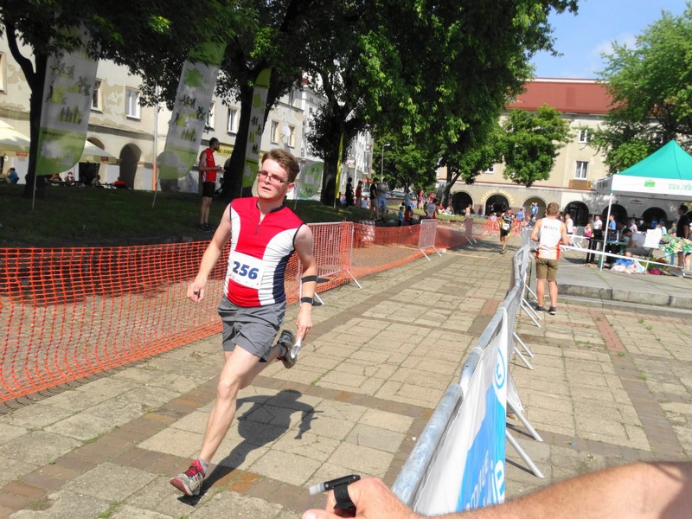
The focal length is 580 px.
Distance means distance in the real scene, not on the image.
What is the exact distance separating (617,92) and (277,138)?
2483cm

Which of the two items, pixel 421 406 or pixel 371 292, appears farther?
pixel 371 292

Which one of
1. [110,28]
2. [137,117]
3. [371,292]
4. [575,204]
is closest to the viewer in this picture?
[110,28]

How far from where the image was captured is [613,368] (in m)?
6.84

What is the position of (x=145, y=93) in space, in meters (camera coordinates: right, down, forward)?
(-6.82, -5.64, 19.73)

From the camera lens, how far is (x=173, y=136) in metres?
12.5

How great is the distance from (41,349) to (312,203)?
62.4 ft

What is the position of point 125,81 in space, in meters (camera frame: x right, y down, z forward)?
(-12.15, -9.81, 32.00)

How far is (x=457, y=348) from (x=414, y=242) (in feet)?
43.6

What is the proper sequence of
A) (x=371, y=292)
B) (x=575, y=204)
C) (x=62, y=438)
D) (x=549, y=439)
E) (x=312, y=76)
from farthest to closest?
1. (x=575, y=204)
2. (x=312, y=76)
3. (x=371, y=292)
4. (x=549, y=439)
5. (x=62, y=438)

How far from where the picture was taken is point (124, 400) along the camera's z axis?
4.62 metres

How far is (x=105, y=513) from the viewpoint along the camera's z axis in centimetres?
307

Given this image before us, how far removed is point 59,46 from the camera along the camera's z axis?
848 cm

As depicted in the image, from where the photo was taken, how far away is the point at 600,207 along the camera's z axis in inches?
2367

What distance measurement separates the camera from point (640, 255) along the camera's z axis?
18.1 meters

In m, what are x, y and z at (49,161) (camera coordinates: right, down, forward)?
(-5.27, -1.75, 10.32)

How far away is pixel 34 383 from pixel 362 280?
8.02 m

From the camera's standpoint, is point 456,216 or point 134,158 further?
point 456,216

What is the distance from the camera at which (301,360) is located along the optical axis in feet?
20.1

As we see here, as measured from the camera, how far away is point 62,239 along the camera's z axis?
935cm

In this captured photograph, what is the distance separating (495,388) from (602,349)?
5686mm

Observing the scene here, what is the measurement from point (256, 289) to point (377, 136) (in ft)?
70.6

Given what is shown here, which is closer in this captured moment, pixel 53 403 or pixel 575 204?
pixel 53 403
